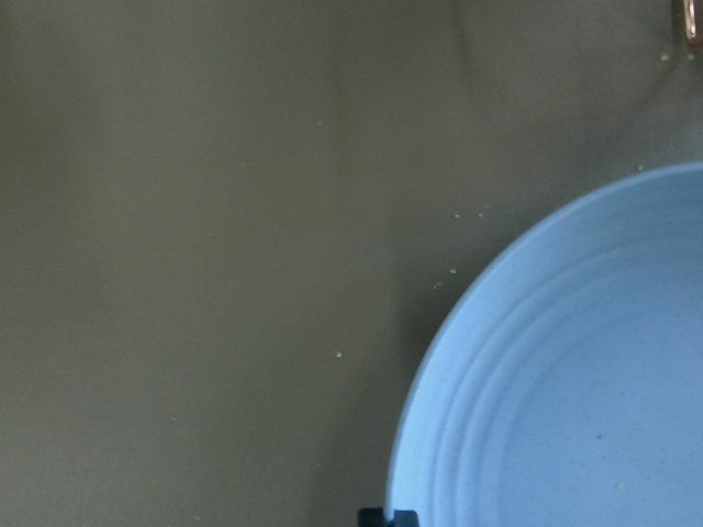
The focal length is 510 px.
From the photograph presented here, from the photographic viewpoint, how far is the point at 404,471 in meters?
0.16

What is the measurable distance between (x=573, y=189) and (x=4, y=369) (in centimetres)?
20.7

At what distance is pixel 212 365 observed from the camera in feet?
0.58

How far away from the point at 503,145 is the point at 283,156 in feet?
0.25

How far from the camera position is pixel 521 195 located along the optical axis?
0.18 m

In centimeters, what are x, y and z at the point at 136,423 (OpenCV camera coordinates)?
(-7.4, 5.4, 17.5)

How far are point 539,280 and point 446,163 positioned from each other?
0.168 feet

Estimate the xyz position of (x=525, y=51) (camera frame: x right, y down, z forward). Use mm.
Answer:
(61, -76, 181)

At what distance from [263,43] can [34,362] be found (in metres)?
0.13

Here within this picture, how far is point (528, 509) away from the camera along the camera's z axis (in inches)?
6.96

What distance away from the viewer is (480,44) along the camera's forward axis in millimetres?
180

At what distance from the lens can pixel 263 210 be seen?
177mm

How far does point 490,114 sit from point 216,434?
0.15 meters

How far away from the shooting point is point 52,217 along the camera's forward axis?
17.3 centimetres

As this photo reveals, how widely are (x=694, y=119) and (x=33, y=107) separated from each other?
0.23 m

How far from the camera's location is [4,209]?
0.17 m

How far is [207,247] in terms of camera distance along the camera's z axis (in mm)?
176

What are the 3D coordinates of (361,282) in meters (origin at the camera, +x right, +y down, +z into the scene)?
(0.003, 0.006, 0.178)
